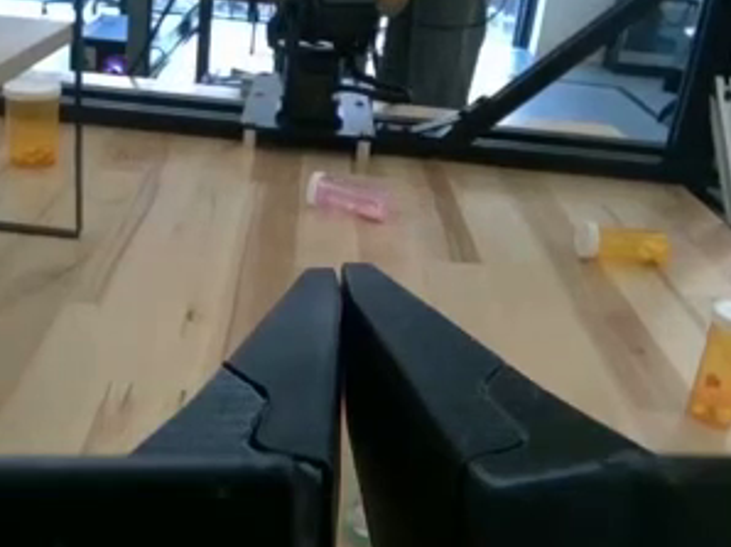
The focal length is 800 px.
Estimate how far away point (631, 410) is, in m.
0.411
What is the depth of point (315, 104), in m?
0.753
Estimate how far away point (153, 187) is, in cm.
63.7
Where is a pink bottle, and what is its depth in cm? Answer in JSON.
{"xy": [339, 195], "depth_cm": 64.5}
